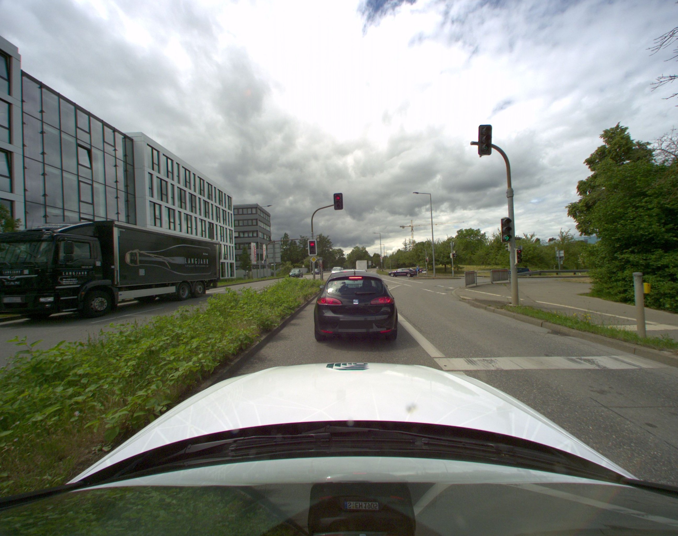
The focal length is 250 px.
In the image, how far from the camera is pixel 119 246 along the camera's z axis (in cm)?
992

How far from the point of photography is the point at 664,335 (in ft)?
18.0

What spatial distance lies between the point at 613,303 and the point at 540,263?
37.3 m

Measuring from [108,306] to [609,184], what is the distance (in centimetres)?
1956

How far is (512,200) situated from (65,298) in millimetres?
15175

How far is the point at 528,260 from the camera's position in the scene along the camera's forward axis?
41.2 meters

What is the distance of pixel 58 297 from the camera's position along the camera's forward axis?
813 cm

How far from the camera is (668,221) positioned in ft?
28.2

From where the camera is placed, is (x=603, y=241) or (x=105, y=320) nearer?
(x=105, y=320)

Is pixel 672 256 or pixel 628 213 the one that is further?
pixel 628 213

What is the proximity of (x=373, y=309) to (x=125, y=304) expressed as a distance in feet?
34.6

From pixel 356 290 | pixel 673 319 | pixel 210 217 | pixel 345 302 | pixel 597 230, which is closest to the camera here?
pixel 345 302

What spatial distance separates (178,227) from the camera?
37.3 meters

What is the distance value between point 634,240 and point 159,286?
65.2 feet

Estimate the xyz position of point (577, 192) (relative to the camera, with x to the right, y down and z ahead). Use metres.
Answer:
(19.31, -6.02, 20.92)

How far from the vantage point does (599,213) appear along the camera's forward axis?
10.2 meters

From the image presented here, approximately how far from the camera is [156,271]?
11.5 meters

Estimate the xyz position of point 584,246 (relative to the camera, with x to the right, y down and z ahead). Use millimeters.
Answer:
(11293, -928, 11909)

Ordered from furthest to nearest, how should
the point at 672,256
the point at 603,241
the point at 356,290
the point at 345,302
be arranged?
the point at 603,241
the point at 672,256
the point at 356,290
the point at 345,302

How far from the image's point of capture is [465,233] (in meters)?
62.1

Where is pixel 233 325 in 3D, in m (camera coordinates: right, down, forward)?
(-2.37, 1.24, 5.43)

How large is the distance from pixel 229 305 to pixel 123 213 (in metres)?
33.9

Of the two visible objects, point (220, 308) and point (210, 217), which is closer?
point (220, 308)
